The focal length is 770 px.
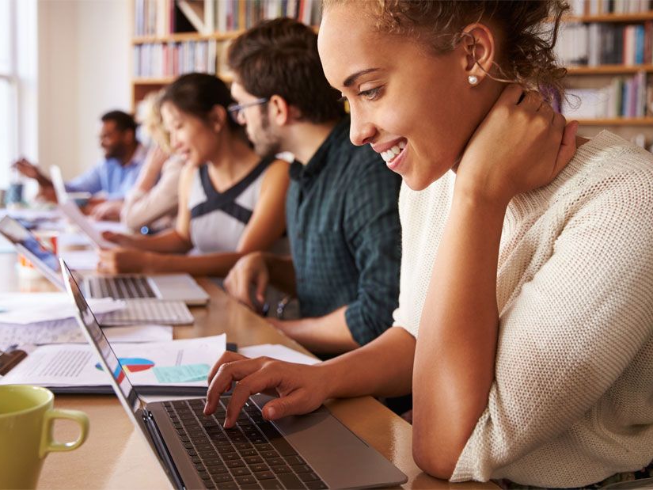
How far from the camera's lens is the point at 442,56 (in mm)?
850

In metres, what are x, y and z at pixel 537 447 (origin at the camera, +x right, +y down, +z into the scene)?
(0.22, 0.21, 0.81)

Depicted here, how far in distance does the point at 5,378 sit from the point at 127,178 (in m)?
3.94

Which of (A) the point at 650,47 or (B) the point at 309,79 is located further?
(A) the point at 650,47

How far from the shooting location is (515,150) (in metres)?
0.84

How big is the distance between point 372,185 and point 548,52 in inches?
28.0

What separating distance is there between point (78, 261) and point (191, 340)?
1017 millimetres

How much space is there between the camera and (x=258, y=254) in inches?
76.4

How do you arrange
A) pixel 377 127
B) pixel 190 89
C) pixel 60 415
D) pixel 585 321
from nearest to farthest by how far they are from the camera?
1. pixel 60 415
2. pixel 585 321
3. pixel 377 127
4. pixel 190 89

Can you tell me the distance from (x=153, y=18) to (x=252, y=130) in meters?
3.35

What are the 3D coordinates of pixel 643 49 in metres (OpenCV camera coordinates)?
(1.65, -1.01, 3.94)

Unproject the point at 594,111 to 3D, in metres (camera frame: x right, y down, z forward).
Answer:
(1.43, -0.71, 4.06)

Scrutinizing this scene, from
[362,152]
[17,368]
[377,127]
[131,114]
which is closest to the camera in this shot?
[377,127]

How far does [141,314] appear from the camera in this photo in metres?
1.44

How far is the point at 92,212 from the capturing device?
14.1 feet

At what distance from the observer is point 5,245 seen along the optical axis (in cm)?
244

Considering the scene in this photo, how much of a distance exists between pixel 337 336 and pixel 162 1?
13.0 feet

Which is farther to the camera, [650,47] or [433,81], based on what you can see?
[650,47]

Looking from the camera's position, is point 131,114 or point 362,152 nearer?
point 362,152

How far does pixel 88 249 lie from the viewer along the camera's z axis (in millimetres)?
2449

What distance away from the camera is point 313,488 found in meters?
0.68

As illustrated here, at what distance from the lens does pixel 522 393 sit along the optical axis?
760 mm

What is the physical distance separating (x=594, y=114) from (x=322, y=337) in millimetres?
2966
